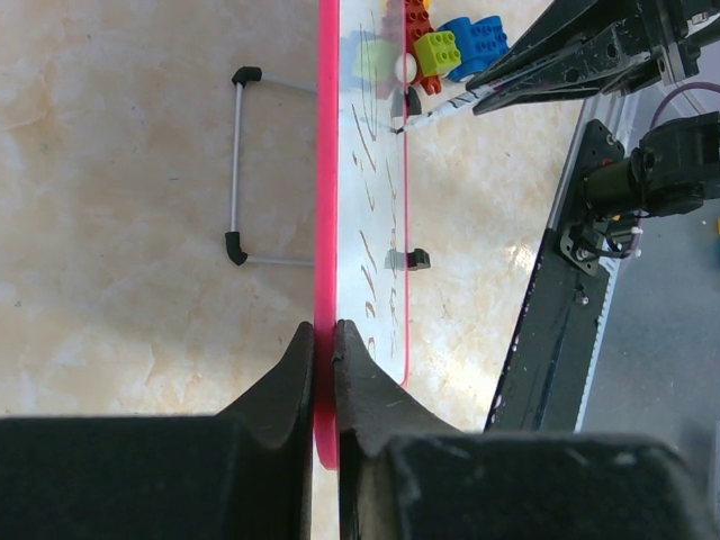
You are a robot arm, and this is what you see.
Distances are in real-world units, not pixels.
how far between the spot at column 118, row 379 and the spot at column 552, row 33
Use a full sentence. The 3D distance between the spot at column 118, row 379 and the spot at column 552, row 33 comes to 33.8 centimeters.
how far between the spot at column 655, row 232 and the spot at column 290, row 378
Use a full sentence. The 3D distance between the spot at column 655, row 232 and the spot at column 290, row 378 comes to 72.5 centimeters.
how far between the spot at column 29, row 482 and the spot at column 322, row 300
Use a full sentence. The 3D distance between the spot at column 29, row 482 and the spot at column 322, row 300 comes to 10.7 centimeters.
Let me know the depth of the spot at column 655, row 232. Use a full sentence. The camera depth at the spot at column 655, row 232 is 68.6 centimeters.
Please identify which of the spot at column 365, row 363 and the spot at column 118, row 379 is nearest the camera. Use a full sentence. Comparing how far the spot at column 365, row 363 and the spot at column 118, row 379 are from the camera, the nearer is the spot at column 365, row 363.
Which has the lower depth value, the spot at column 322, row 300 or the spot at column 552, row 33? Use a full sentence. Between the spot at column 322, row 300 and the spot at column 552, row 33, the lens is nearest to the spot at column 322, row 300.
